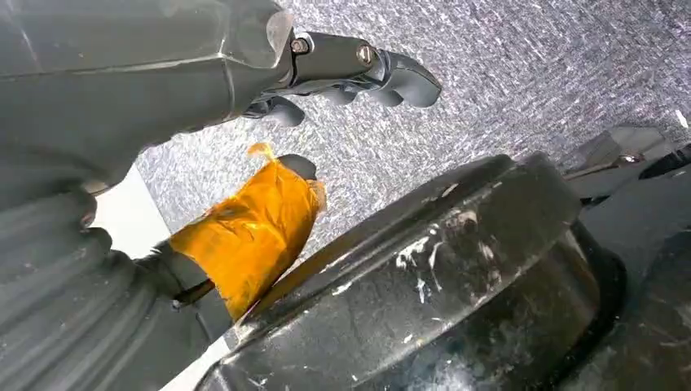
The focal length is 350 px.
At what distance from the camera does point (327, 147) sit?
76.6 centimetres

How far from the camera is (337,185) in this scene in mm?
780

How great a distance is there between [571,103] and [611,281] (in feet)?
1.65

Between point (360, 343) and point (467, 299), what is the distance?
0.02 m

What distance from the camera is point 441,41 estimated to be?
57.5 cm

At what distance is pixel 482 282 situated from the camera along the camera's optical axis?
0.06 m

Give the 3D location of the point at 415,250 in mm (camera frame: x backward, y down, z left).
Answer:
(-63, 10, -12)

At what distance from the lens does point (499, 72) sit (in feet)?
1.76

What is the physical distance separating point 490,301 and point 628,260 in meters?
0.05

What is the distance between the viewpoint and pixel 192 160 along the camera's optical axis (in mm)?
1088

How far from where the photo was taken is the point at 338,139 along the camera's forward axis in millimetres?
745

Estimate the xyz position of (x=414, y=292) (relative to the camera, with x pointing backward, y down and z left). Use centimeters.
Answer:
(-6.2, 1.7, -1.1)

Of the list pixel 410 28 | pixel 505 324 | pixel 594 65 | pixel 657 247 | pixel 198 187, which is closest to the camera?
pixel 505 324

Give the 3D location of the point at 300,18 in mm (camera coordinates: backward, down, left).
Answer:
(-715, -369, 106)

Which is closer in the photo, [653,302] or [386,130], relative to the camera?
[653,302]

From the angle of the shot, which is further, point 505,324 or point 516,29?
point 516,29

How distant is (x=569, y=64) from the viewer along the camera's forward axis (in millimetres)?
480

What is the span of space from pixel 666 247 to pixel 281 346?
9.1 centimetres

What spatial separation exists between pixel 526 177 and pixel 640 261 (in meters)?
0.04

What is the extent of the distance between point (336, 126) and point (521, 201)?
689 millimetres

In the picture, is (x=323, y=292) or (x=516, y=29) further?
(x=516, y=29)

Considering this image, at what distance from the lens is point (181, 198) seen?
3.930 ft

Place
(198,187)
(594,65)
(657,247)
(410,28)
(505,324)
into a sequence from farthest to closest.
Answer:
(198,187) → (410,28) → (594,65) → (657,247) → (505,324)
